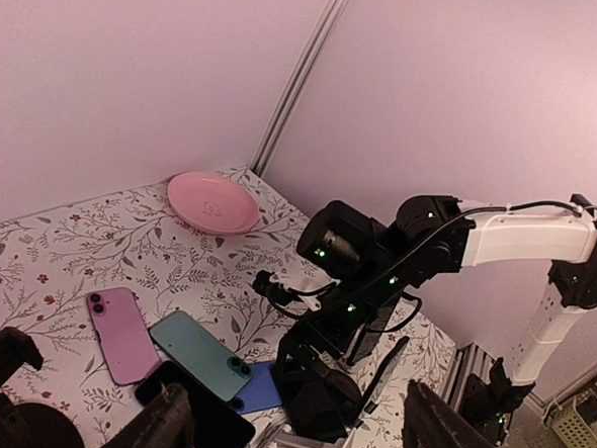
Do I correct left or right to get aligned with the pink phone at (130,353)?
Left, that's it.
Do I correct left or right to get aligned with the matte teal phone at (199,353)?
Left, that's it.
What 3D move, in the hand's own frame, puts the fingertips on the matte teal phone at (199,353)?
It's 13.1 cm left, 25.1 cm down and 25.4 cm forward.
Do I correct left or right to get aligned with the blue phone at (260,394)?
Left, that's it.
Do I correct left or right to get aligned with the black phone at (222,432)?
Left, that's it.
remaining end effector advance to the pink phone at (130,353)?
Around 21.8 cm forward.
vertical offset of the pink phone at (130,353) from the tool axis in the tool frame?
The up/down offset of the pink phone at (130,353) from the tool axis, in gripper coordinates, is 22.4 cm down.
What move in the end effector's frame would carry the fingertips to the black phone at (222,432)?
The fingertips will meet the black phone at (222,432) after a gripper-frame move of 8.9 cm left, 28.6 cm down and 15.4 cm forward.
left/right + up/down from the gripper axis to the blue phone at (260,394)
The sideways and vertical offset from the gripper's axis to the blue phone at (260,394) is 4.9 cm left and 30.1 cm down.
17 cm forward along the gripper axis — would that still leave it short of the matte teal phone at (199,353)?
yep
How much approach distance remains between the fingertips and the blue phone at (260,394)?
About 22.7 cm along the axis.
